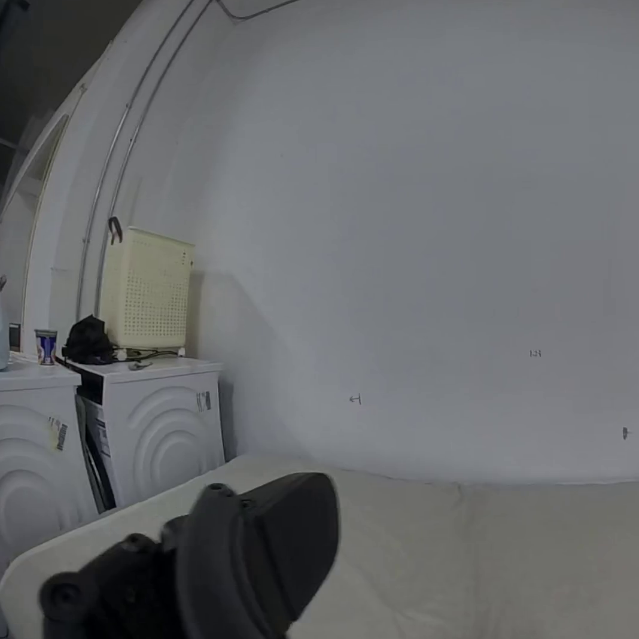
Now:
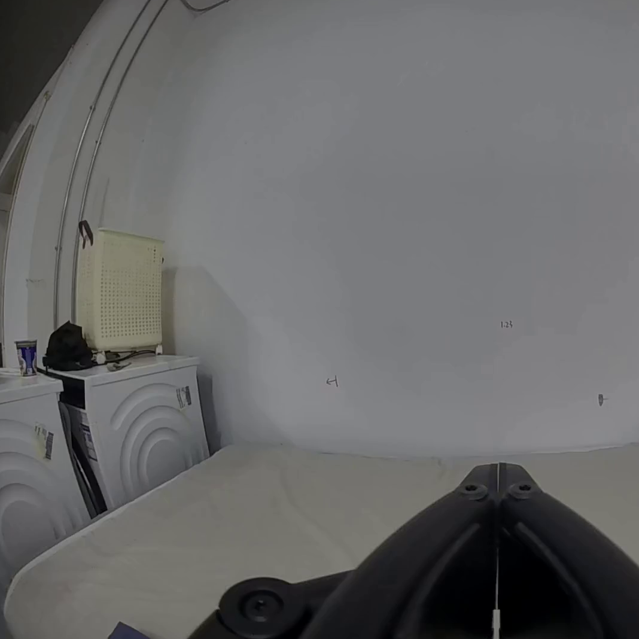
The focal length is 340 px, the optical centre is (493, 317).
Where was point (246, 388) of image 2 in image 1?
[268, 398]
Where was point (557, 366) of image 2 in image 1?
[584, 397]
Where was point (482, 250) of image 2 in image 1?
[515, 277]
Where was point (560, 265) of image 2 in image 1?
[592, 296]
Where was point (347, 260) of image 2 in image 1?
[379, 279]
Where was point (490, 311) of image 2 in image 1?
[519, 339]
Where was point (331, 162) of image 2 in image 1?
[366, 180]
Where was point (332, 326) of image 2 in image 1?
[360, 344]
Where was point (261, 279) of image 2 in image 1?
[290, 291]
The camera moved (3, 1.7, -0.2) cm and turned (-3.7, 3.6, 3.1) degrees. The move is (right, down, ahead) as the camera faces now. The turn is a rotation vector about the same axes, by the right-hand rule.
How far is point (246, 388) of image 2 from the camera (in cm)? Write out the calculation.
Match in image 1: (268, 398)
Lens distortion: too large to triangulate
Depth ≈ 114.1 cm
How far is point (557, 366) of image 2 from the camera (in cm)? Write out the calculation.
Match in image 1: (584, 397)
Lens distortion: small
Corrected for the turn = (584, 397) rotated by (3.7, -3.6, -3.1) degrees = (564, 369)
Shift in x = 564 − 557 = 7 px, too small to triangulate
Depth ≈ 117.6 cm
